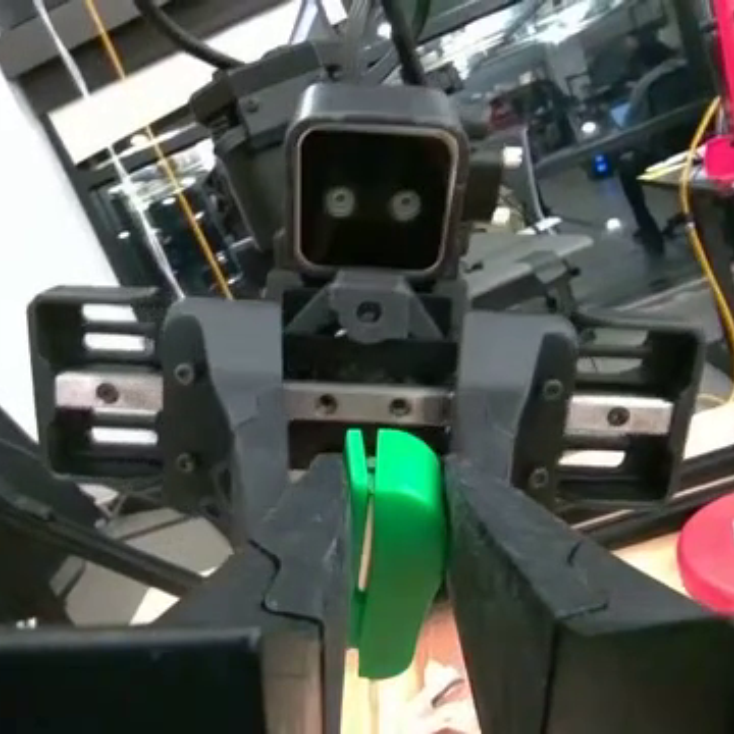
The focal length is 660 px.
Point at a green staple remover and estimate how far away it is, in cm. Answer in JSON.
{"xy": [396, 490], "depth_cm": 9.6}
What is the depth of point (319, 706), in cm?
6.0
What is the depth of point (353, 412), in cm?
18.0
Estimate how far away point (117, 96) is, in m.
3.539
